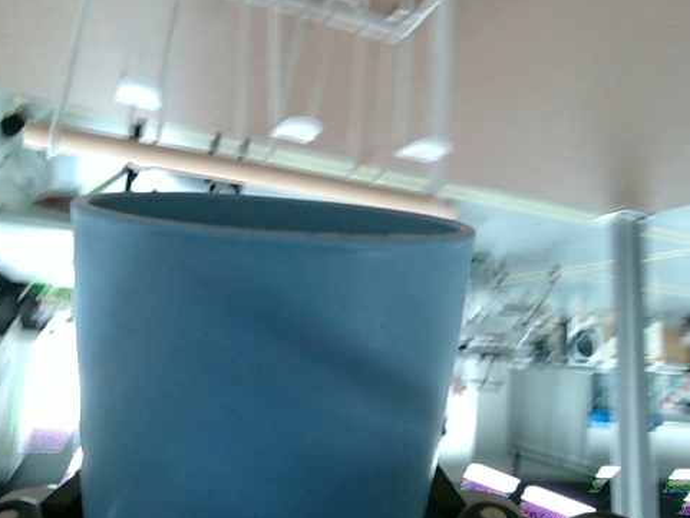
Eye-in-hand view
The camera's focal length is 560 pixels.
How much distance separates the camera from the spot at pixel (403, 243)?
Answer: 3.4 in or so.
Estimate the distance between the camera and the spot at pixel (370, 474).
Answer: 3.8 in from the camera.
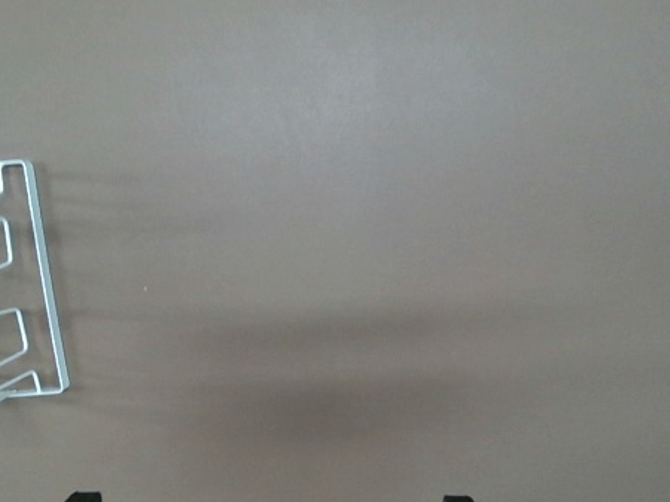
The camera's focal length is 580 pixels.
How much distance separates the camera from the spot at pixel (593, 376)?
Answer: 21.5 in or so.
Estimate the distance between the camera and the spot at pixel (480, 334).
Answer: 21.5 in from the camera.
